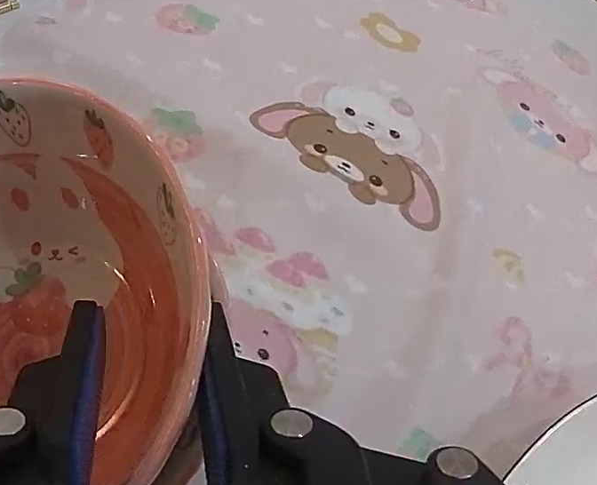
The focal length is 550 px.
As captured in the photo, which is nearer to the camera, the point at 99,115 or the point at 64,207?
the point at 99,115

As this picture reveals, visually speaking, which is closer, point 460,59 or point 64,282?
point 64,282

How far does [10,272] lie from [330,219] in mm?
135

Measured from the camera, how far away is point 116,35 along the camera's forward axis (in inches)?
10.29

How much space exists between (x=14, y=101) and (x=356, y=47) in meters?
0.21

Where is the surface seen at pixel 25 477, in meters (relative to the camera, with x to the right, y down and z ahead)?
(-0.037, 0.036, 0.067)

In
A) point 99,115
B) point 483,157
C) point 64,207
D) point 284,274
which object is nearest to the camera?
point 99,115

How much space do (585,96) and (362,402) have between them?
23.6cm

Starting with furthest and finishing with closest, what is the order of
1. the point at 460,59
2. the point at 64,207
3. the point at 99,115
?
the point at 460,59, the point at 64,207, the point at 99,115

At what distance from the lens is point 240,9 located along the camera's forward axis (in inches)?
11.21

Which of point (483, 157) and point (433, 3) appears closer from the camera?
point (483, 157)

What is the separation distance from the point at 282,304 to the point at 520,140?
0.523 ft

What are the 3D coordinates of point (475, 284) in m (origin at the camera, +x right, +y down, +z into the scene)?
(0.080, 0.020, 0.236)

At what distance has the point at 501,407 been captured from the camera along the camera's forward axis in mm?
214

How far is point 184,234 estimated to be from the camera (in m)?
0.10

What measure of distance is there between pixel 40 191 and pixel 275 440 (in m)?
0.10

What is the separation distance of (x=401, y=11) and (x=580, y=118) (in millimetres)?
127

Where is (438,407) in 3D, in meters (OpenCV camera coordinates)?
(0.059, 0.066, 0.211)

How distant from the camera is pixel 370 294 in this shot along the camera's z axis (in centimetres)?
22.6

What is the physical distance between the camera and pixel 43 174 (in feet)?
0.46

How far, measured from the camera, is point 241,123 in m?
0.25

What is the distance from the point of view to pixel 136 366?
0.14 meters

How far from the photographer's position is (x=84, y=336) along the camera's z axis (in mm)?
101
